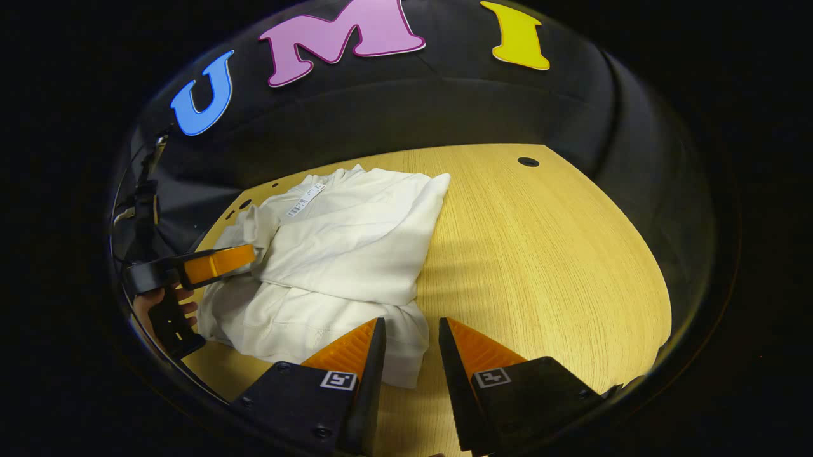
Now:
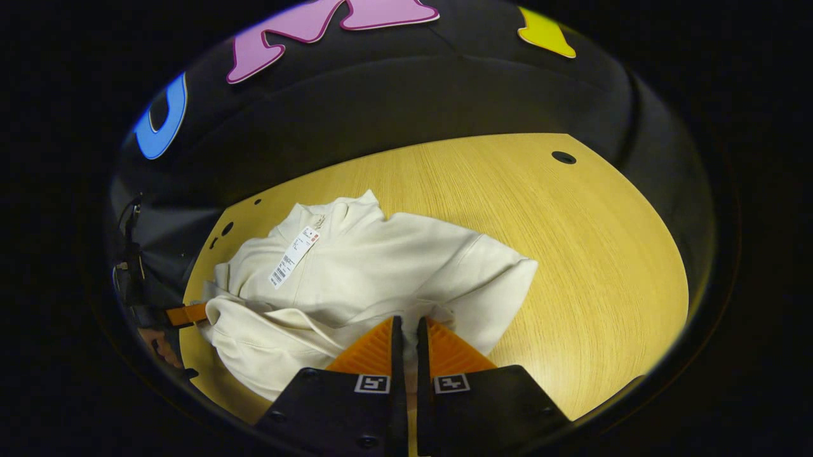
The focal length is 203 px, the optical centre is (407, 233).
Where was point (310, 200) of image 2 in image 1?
[319, 174]
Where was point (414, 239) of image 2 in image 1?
[380, 183]
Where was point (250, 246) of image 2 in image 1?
[275, 197]
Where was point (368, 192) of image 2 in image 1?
[360, 166]
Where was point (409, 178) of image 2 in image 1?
[387, 160]
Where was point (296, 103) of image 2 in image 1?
[320, 110]
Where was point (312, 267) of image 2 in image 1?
[318, 200]
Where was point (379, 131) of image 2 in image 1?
[373, 133]
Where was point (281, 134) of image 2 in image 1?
[307, 130]
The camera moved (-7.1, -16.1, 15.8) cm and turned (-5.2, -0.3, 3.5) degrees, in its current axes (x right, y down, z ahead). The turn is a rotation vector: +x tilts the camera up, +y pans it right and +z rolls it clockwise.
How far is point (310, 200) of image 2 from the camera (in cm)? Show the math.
In image 1: (319, 174)
Lens distortion: too large to triangulate
Depth: about 36.1 cm
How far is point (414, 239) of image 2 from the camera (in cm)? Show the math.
In image 1: (380, 183)
Lens distortion: too large to triangulate
Depth: about 24.2 cm
